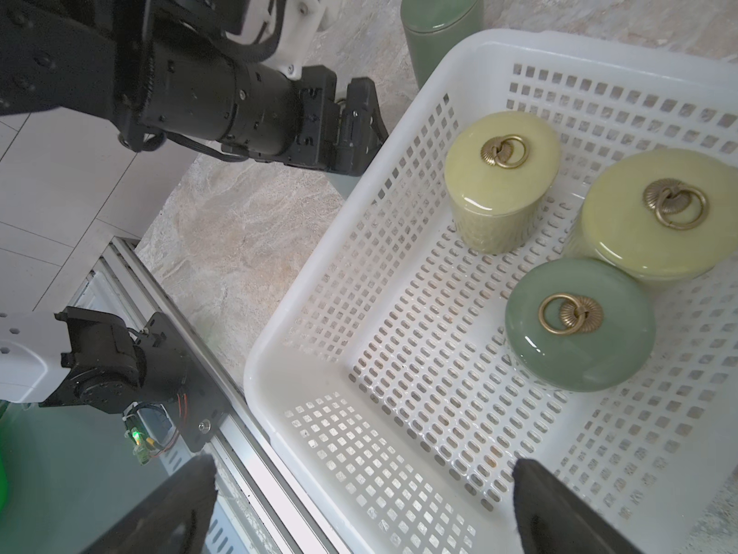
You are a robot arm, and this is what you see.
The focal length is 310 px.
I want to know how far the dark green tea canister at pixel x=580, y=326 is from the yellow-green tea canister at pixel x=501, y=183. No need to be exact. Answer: It comes to 0.11 m.
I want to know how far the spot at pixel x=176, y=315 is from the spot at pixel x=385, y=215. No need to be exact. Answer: It comes to 0.36 m.
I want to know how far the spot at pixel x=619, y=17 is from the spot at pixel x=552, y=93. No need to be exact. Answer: It comes to 0.20 m.
